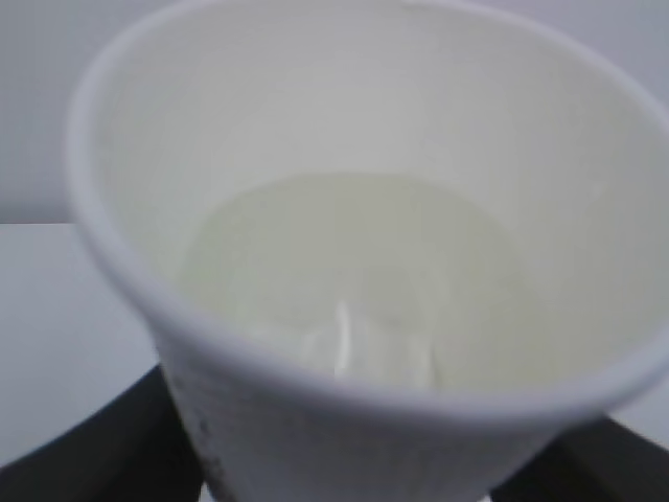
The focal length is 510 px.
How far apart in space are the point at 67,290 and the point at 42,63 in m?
0.138

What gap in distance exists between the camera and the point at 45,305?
296 mm

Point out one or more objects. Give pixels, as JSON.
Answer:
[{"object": "paper cup", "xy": [366, 126]}]

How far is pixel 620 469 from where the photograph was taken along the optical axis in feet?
0.220

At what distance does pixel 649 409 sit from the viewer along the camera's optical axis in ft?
0.783

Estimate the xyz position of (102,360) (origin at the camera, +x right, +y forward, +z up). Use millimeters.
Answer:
(-117, 263, -64)

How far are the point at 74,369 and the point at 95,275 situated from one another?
0.076 metres

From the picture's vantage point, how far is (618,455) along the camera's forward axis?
69mm

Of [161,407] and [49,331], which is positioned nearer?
[161,407]

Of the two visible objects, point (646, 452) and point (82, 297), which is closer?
point (646, 452)

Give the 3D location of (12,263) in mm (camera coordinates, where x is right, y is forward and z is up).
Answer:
(-204, 329, -18)

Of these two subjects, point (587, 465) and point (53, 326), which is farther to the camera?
point (53, 326)

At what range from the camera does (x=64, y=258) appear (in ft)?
1.093

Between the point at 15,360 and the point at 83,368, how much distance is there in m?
0.037

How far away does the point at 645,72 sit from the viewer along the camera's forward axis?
0.328m

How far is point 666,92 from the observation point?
33.7cm

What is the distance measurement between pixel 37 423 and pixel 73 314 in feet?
0.234

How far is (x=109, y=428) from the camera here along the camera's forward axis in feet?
0.245
